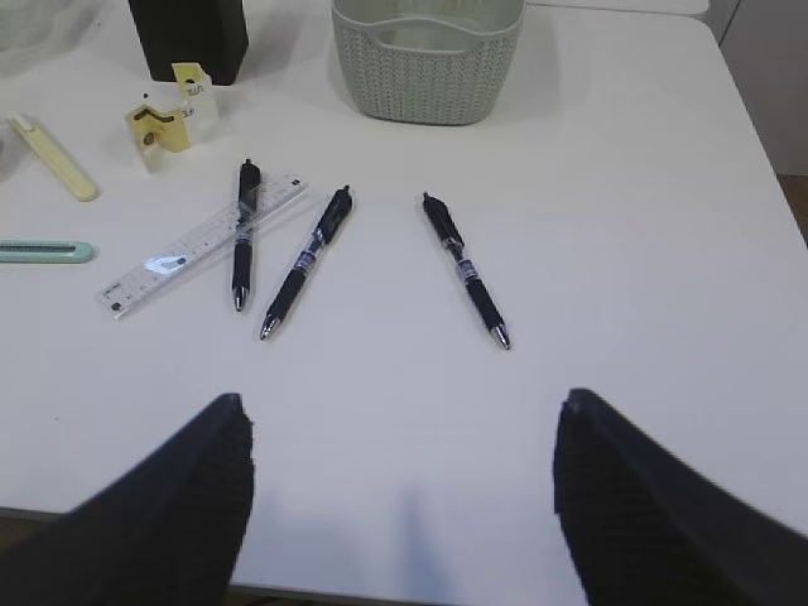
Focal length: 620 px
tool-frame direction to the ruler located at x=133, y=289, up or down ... down
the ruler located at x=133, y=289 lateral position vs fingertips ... 172 mm to the left
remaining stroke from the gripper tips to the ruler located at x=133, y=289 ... 278 mm
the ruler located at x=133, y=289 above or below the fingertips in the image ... above
